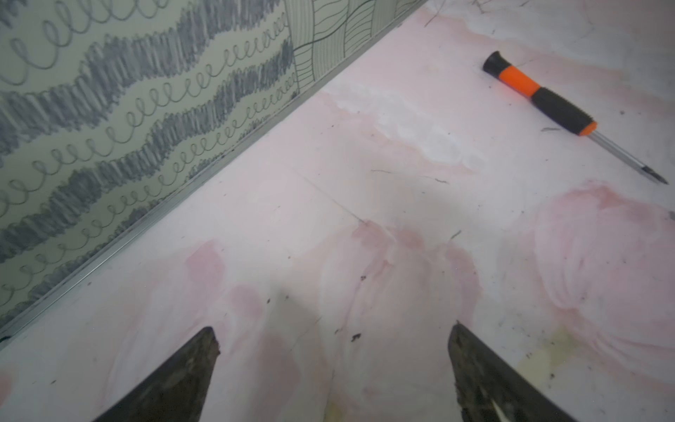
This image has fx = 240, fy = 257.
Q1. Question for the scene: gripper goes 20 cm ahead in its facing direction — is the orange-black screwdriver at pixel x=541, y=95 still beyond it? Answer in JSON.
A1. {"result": false}

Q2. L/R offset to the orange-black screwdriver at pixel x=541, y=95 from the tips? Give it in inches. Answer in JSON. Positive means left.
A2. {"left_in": -6.6}

